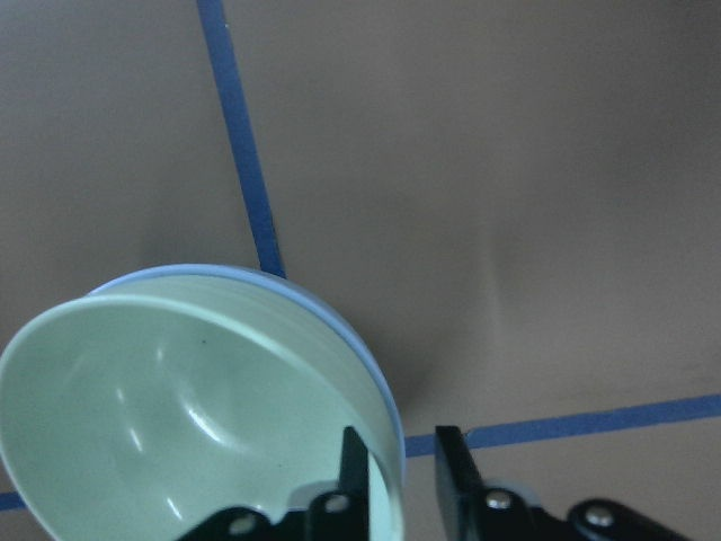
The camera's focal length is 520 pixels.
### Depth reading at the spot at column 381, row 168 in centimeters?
20.7

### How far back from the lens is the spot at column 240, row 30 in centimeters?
20.2

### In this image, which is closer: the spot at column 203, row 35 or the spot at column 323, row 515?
spot at column 323, row 515

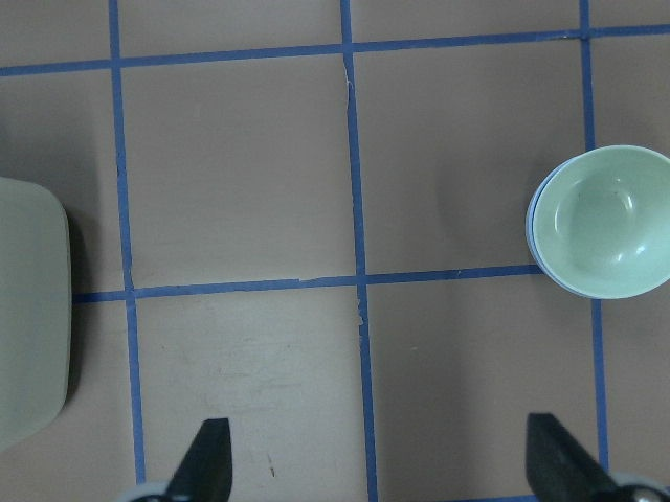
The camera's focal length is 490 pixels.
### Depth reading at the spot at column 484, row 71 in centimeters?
48.7

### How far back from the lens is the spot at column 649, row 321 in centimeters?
51.0

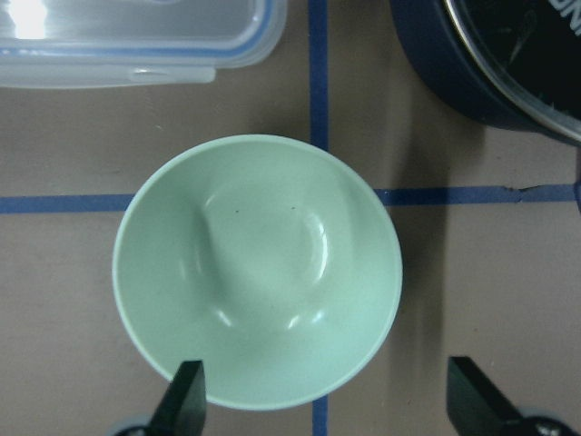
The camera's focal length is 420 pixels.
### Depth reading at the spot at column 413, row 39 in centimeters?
20.9

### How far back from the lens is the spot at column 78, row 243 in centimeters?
25.2

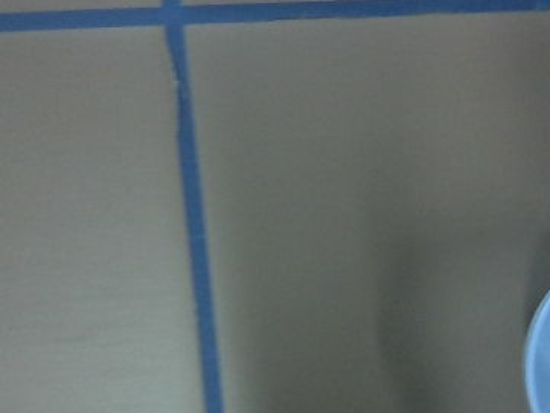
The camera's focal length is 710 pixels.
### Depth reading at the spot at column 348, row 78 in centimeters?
38.0

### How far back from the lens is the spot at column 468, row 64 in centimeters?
37.7

